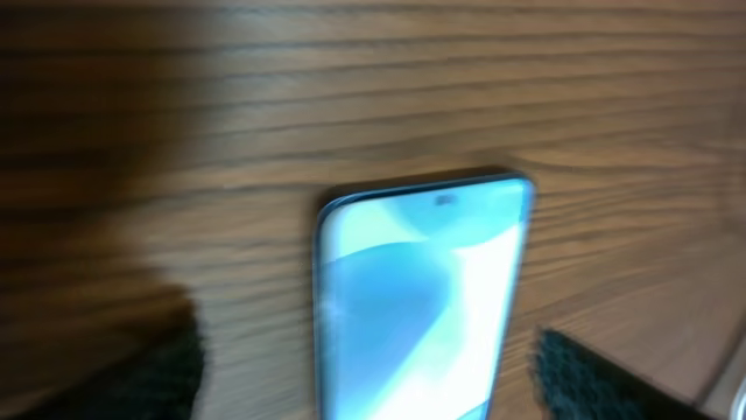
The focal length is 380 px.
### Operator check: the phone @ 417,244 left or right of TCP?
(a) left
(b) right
b

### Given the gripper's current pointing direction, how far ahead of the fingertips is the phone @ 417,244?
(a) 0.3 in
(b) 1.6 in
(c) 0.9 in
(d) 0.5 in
c

